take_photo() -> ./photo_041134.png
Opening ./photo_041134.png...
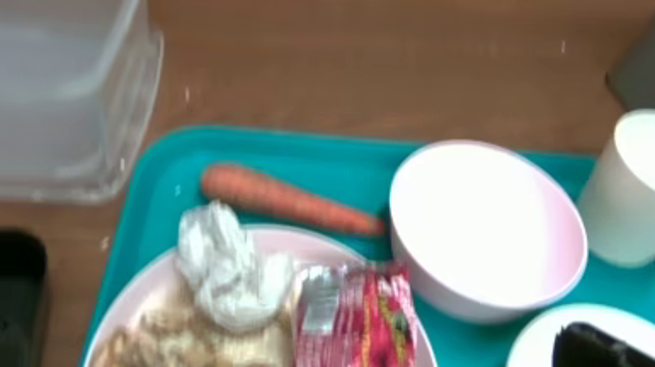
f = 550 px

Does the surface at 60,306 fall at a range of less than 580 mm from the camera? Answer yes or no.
Yes.
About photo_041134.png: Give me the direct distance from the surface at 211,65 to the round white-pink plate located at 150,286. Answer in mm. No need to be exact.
223 mm.
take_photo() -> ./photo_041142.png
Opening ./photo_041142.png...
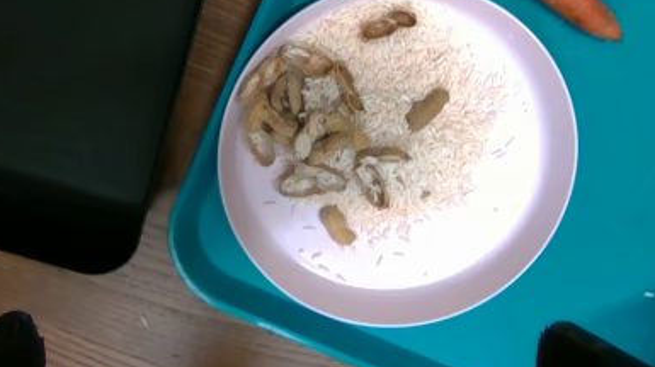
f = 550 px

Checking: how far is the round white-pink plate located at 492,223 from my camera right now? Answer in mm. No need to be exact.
318 mm.
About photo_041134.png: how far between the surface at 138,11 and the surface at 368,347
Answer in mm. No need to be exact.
264 mm.
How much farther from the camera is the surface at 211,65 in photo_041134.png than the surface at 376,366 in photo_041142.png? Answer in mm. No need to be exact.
137 mm.
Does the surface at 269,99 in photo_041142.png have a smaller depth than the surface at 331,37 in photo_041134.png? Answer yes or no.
Yes.
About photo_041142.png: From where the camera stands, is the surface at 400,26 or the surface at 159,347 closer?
The surface at 400,26.
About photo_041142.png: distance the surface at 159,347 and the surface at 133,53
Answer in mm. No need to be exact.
177 mm.
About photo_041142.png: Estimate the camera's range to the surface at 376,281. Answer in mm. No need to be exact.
326 mm.
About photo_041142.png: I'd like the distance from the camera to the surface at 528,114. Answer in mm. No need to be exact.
299 mm.
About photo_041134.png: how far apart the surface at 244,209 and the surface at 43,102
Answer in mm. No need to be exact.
141 mm.
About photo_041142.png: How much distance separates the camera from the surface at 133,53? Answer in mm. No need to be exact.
284 mm.
